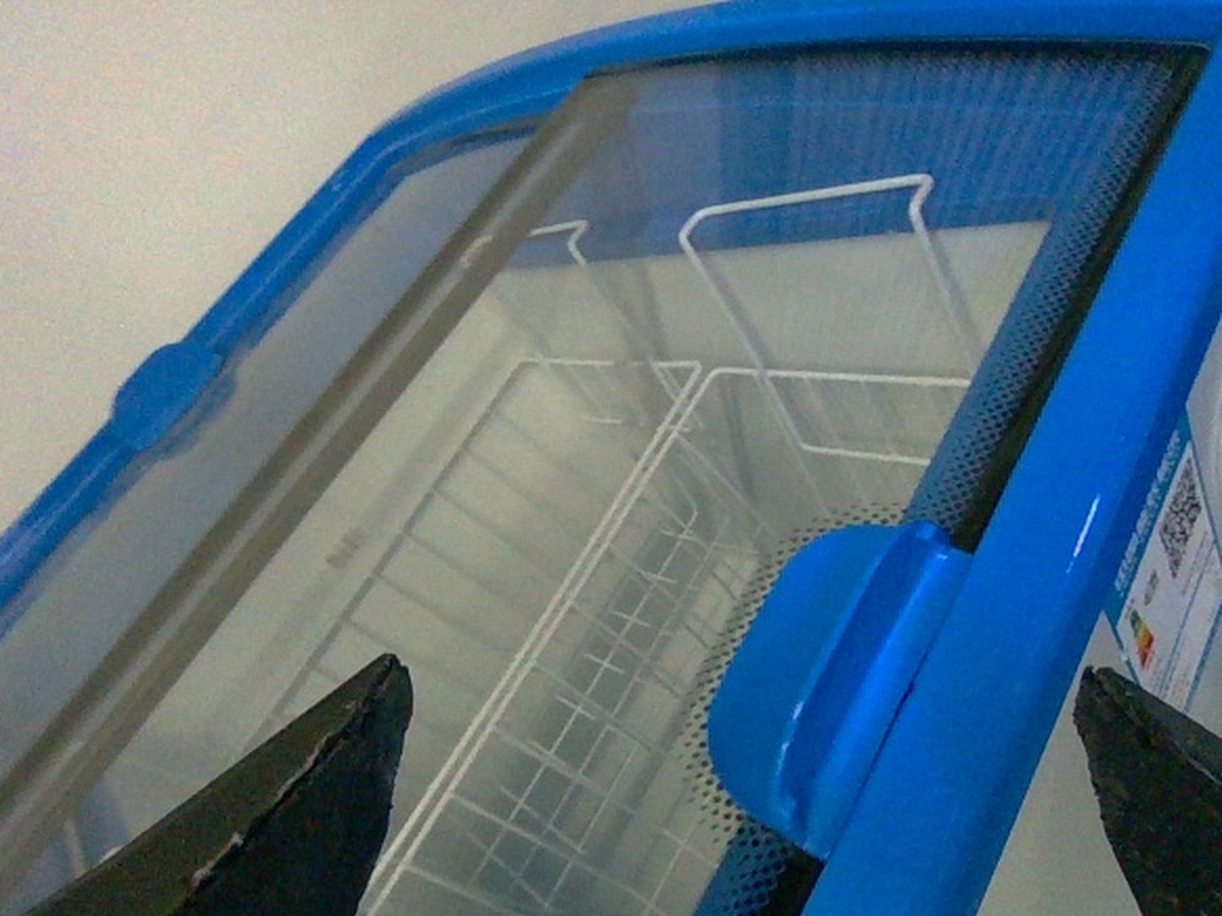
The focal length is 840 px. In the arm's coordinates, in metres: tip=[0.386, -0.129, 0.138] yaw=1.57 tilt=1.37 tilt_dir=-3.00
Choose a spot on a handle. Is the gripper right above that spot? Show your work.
Handle: pixel (837, 671)
Spot straight below the gripper: (959, 888)
Gap right in the image ≈ -0.011 m
Gap up in the image ≈ 0.043 m
Image right, in the arm's axes = (cos(yaw), sin(yaw)) = (cos(1.57), sin(1.57)) = (0.001, 1.000)
Image up, in the arm's axes = (-sin(yaw), cos(yaw)) = (-1.000, 0.001)
Move = gap right × image right + gap up × image up = -0.011 × (0.001, 1.000) + 0.043 × (-1.000, 0.001) = (-0.043, -0.011) m
Target = tip + move = (0.386, -0.129) + (-0.043, -0.011) = (0.343, -0.140) m
Length of the move = √((-0.043)² + (-0.011)²) = 0.044 m
Lined up (within 0.02 m)? 0.044 ≥ 0.02, so no
